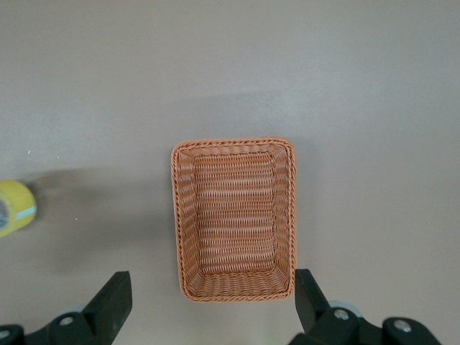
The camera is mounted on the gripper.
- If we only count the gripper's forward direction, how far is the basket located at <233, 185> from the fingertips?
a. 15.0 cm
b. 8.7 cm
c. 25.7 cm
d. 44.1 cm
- d. 44.1 cm
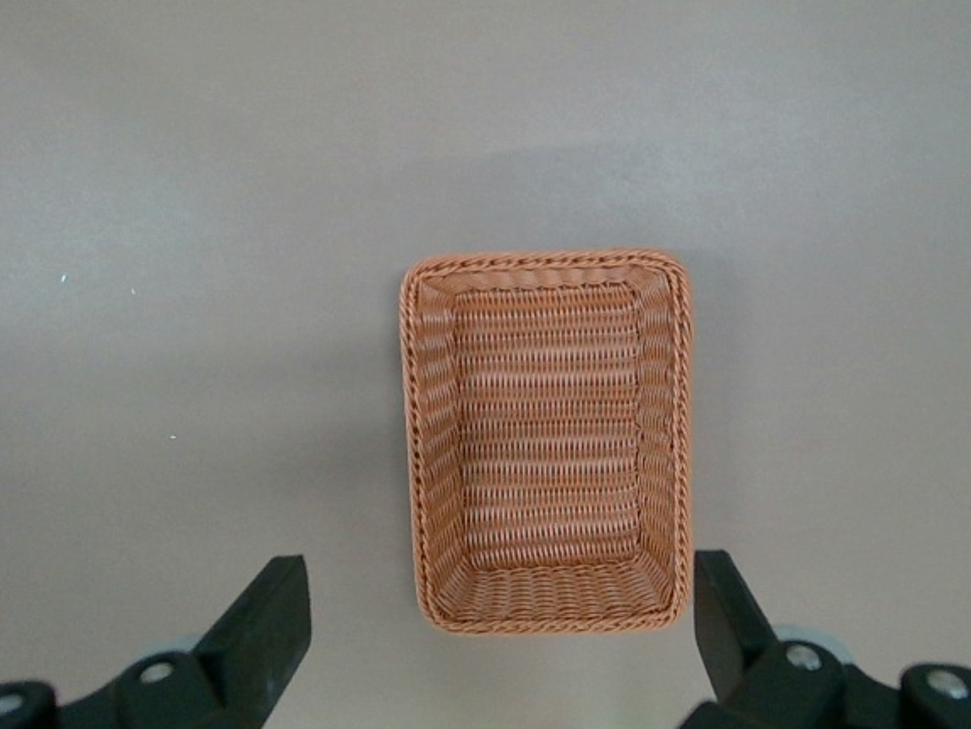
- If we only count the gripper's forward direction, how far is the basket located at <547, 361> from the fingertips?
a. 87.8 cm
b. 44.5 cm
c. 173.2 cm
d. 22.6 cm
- b. 44.5 cm
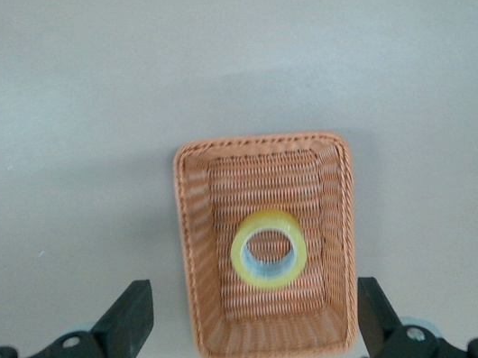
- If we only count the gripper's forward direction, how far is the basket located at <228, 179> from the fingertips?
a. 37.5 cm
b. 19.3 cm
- a. 37.5 cm
